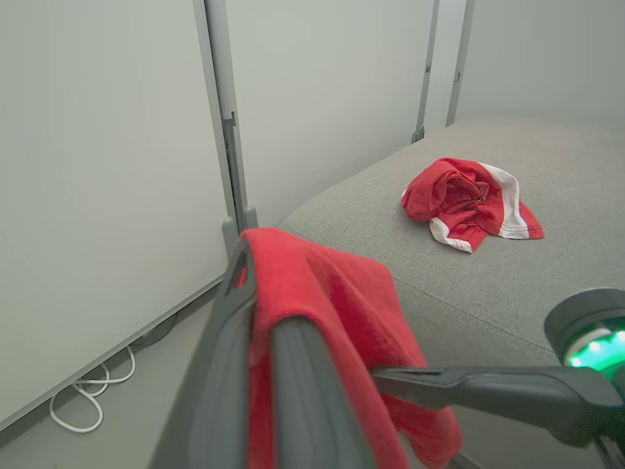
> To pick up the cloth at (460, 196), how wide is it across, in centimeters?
16.4
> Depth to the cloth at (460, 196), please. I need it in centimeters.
48.1
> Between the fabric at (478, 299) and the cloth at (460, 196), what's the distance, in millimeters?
166
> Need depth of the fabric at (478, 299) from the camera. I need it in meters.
0.390
